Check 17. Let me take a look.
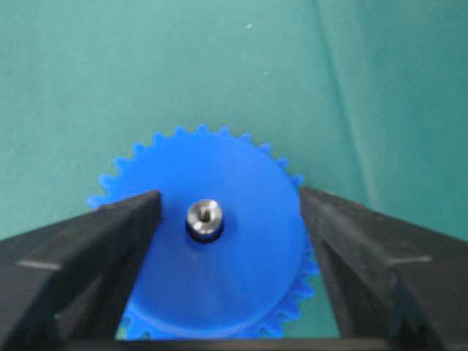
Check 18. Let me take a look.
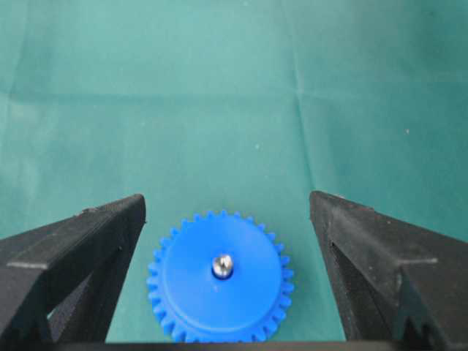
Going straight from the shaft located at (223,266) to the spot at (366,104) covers twenty-one centimetres.
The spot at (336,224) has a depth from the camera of thirteen centimetres.
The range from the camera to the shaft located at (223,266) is twenty-eight centimetres.
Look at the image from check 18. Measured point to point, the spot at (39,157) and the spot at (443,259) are thirty-three centimetres apart.
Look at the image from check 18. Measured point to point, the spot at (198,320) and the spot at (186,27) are twenty-seven centimetres apart.
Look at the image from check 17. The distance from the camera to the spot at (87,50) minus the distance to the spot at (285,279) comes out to six centimetres.
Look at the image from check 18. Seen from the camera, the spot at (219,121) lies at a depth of thirty-eight centimetres.
